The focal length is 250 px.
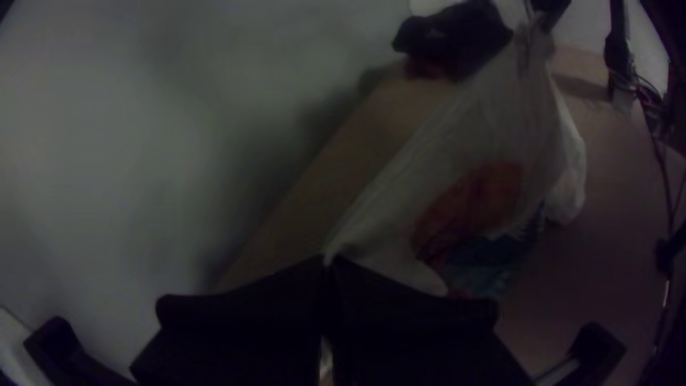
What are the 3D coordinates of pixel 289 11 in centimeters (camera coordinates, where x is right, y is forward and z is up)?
(-10.2, 53.8, 51.7)

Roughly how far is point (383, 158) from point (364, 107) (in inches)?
9.02

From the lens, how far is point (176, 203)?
511 mm

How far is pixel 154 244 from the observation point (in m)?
0.493

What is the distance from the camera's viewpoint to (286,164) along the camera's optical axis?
67.6cm

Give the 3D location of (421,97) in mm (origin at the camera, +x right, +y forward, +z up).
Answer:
(228, 523, 239)

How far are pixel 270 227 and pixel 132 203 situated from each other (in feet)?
1.112

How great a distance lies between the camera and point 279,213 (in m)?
0.539

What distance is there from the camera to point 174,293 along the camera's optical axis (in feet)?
1.793

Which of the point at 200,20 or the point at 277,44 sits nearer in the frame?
the point at 200,20

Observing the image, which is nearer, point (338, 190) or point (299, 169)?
point (338, 190)

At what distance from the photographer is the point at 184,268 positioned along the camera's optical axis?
55.6 cm

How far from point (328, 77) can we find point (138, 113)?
532 mm

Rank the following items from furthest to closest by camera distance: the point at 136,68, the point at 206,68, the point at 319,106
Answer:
the point at 319,106, the point at 206,68, the point at 136,68

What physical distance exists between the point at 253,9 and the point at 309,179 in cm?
47.5

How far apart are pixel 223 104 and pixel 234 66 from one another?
0.100 metres

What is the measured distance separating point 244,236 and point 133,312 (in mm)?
415

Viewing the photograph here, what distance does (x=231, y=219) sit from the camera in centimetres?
61.3

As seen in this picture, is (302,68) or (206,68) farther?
(302,68)

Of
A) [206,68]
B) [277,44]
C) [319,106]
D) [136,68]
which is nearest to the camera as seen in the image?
[136,68]

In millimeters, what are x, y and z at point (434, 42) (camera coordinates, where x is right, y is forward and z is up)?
(257, 455, 365)

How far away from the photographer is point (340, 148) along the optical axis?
0.565 metres

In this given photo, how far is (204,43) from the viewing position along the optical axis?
445 mm
